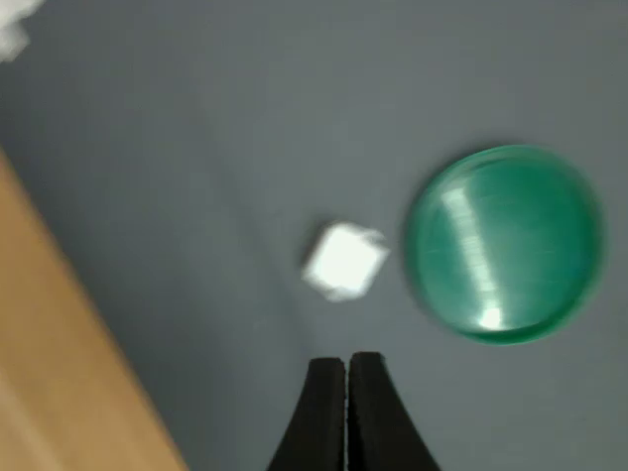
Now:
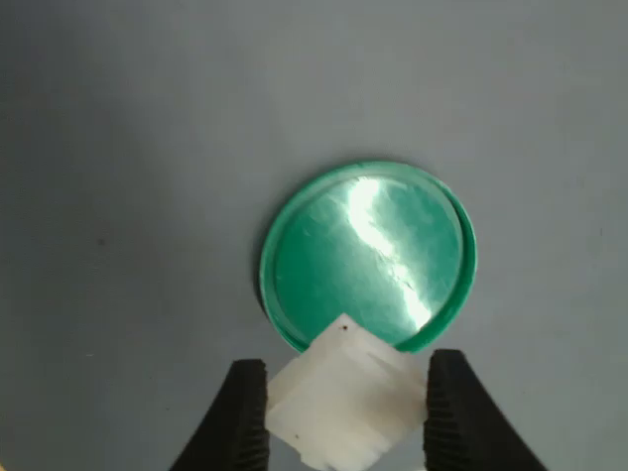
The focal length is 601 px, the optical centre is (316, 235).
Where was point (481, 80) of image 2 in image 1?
[616, 69]
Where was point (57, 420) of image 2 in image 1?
[222, 379]
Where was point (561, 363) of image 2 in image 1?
out of view
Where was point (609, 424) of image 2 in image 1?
out of view
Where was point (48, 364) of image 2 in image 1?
[221, 320]
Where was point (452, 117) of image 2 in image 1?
[591, 100]
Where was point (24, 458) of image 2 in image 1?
[186, 418]
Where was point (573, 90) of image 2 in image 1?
out of view
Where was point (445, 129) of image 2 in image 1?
[585, 111]
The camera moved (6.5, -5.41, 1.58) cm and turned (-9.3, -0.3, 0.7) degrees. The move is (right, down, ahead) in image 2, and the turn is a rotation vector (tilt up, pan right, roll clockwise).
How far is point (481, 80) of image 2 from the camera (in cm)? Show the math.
Same point in image 1: (616, 69)
Lens distortion: small
Without the rotation = (616, 69) rotated by (9.3, 0.3, -0.7) degrees = (636, -47)
Shift in x = 636 - 481 = 155 px
Pixels from centre = 636 - 316 = 320 px
Depth = (focal length · move right - pixels from centre · move ahead) / shift = (601 · 6.5 - 320 · 1.58) / 155 = (3906.5 - 505.6) / 155 = 3400.9 / 155 = 21.9 cm
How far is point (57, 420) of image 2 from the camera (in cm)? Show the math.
Same point in image 1: (222, 379)
Lens distortion: small
Without the rotation = (222, 379) rotated by (9.3, 0.3, -0.7) degrees = (229, 280)
Shift in x = 229 - 57 = 172 px
Pixels from centre = 229 - 316 = -87 px
Depth = (focal length · move right - pixels from centre · move ahead) / shift = (601 · 6.5 - (-87) · 1.58) / 172 = (3906.5 - (-137.46)) / 172 = 4043.96 / 172 = 23.5 cm
